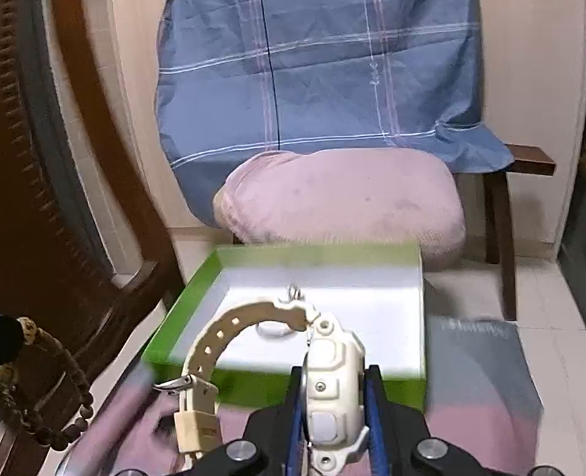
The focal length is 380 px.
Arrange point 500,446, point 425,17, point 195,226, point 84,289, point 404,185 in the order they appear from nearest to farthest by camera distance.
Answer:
point 500,446 < point 84,289 < point 404,185 < point 425,17 < point 195,226

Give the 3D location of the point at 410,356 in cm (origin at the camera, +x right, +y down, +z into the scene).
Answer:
(12.5, 12.6, 37.4)

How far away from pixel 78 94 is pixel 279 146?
0.700 metres

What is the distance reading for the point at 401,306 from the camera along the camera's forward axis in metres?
0.444

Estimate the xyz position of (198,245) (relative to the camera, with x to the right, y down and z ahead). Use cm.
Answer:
(-38.9, 2.7, 152.6)

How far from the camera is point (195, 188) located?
106.8 centimetres

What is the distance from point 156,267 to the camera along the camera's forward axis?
44.8 cm

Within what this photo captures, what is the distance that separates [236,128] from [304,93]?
217 mm

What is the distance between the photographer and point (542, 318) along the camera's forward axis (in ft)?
3.007

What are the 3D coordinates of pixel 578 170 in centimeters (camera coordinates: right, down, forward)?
(91.4, -25.3, 95.8)

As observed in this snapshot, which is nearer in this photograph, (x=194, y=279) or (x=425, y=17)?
(x=194, y=279)

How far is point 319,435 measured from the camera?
0.086 m

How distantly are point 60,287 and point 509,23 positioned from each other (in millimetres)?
1161

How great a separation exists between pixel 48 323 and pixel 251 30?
0.969 m

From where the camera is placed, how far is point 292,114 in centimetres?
104.5

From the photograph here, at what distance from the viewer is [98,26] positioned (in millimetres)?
1085

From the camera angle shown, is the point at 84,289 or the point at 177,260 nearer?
the point at 84,289

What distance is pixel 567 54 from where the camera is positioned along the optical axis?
788mm

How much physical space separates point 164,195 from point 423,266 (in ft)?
4.000

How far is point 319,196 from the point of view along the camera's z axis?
0.582 meters

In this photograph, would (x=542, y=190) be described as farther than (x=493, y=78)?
Yes

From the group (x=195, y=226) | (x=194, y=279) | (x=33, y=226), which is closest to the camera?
(x=33, y=226)

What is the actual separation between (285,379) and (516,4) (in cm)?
110.8
